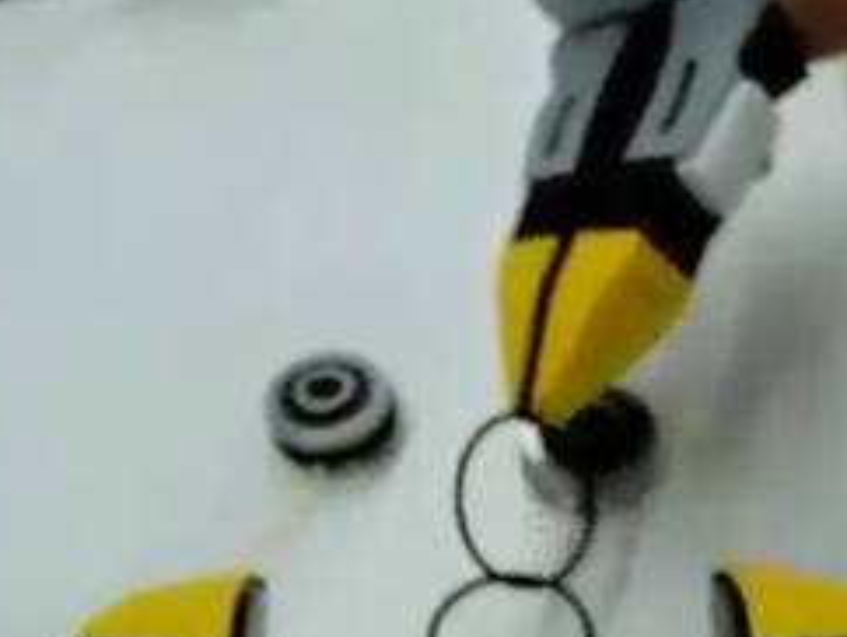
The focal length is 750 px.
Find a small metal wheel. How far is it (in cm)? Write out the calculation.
Pixel: (330, 407)
Endpoints: (267, 411), (397, 411)
Size in pixels = 397 - 267 = 130 px
Real size ≈ 4.2 cm
Distance = focal length × real size / size in pixels = 750 × 4.2 / 130 = 24.2 cm
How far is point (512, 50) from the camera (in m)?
0.521
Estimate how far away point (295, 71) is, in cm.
52.5
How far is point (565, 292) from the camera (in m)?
0.179
